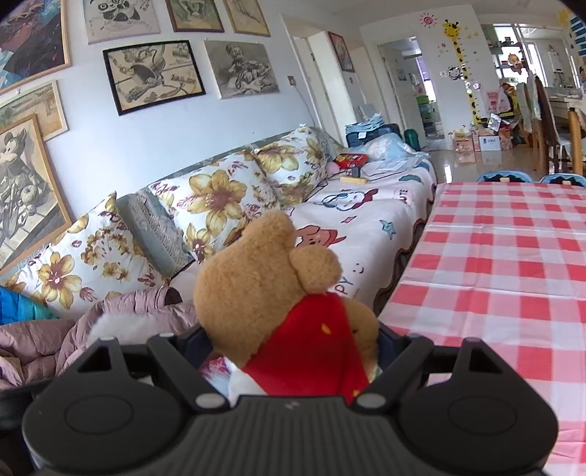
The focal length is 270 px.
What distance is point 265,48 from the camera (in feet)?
4.865

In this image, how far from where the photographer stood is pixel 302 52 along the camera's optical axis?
221.9cm

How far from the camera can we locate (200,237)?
0.924m

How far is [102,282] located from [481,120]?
13.485 ft

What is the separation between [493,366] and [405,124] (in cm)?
440.4

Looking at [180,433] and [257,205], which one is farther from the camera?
[257,205]

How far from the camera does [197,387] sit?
0.198ft

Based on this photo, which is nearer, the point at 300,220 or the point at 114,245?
the point at 114,245

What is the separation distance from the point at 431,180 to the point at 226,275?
59.51 inches

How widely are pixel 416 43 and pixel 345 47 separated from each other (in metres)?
1.526

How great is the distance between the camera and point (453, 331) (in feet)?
0.984

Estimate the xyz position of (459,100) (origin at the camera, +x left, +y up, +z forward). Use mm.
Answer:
(-2239, 2099, 2712)

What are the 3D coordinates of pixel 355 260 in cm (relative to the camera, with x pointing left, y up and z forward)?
(-16.5, -0.9, 70.0)

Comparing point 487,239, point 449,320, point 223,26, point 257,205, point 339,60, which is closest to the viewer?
point 449,320

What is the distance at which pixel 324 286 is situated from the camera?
11.0 cm

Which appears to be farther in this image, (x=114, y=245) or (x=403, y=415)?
(x=114, y=245)

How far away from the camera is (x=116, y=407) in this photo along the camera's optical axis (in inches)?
1.78

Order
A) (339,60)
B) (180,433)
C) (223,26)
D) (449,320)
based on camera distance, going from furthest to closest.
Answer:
(339,60), (223,26), (449,320), (180,433)

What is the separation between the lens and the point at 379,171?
4.654 ft

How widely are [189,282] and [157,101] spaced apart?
86.4 cm

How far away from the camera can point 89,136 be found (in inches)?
30.76

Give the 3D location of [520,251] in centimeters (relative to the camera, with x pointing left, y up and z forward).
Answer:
(-41.5, 1.1, 36.9)

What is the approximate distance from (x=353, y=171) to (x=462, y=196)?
0.798m
